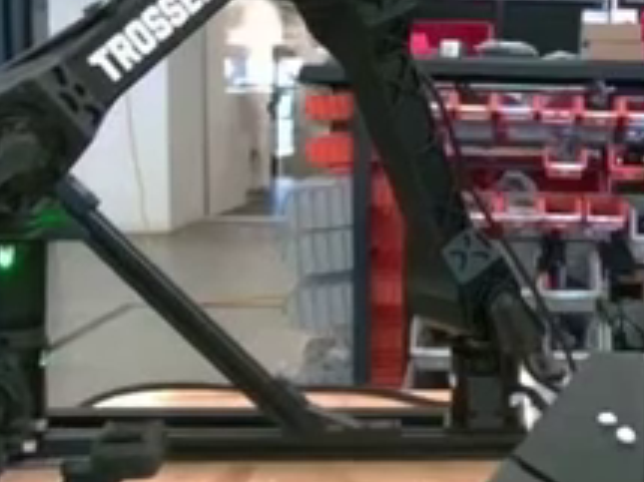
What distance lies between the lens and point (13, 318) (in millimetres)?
567

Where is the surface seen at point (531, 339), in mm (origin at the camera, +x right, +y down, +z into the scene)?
(163, 78, 745)

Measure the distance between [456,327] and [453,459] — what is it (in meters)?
0.100

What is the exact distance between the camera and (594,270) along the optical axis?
2.169 meters

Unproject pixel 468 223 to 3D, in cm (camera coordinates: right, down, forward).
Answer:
(11.4, -1.4, 74.7)

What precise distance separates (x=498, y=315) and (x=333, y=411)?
0.510 feet

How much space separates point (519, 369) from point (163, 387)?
33.0cm

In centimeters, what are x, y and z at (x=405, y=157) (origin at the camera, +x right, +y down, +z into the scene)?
(6.4, -6.2, 72.2)

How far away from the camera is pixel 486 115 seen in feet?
7.173

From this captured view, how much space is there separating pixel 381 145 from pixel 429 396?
240mm

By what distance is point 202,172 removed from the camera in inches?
188.78

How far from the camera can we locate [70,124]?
572 mm

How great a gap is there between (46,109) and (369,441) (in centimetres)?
35.0

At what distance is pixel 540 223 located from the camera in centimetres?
214.9

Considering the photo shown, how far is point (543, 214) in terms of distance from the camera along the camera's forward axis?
2148mm

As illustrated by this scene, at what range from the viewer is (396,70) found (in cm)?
70.2

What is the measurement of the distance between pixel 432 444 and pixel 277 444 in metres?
0.119

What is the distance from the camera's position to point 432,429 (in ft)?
2.511
